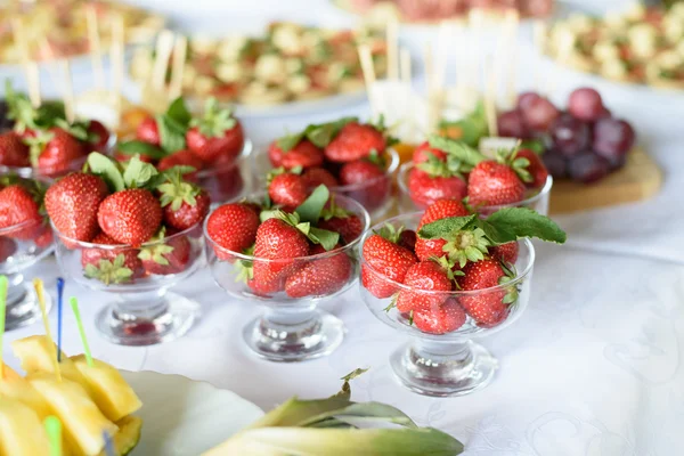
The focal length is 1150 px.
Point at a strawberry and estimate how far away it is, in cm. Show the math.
Position in the image: (75, 204)
Opposite edges: (71, 238), (81, 172)
Span in pixels = √((81 - 71)² + (238 - 172)²) = 67 px
Physical span ≈ 3.8 cm
Depth = focal length · physical span / span in pixels = 1150 · 3.8 / 67 = 65.2 cm
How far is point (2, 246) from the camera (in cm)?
68.9
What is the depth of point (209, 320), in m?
0.722
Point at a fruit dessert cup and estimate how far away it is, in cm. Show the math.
Position in the image: (449, 288)
Opposite edges: (408, 387), (479, 218)
Span in pixels = √((479 - 408)² + (387 - 218)²) = 183 px
Physical span ≈ 9.8 cm
Depth = focal length · physical span / span in pixels = 1150 · 9.8 / 183 = 61.6 cm
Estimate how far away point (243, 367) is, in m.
0.676
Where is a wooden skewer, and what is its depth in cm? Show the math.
Position in the image: (95, 47)
Opposite edges: (89, 6), (100, 88)
Span in pixels = √((100 - 89)² + (88 - 6)²) = 83 px
Physical span ≈ 6.7 cm
Depth = focal length · physical span / span in pixels = 1150 · 6.7 / 83 = 92.8 cm
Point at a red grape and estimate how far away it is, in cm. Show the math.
Position in the image: (587, 168)
Opposite edges: (568, 168), (609, 168)
Span in pixels = 609 - 568 = 41 px
Physical span ≈ 3.0 cm
Depth = focal length · physical span / span in pixels = 1150 · 3.0 / 41 = 84.1 cm
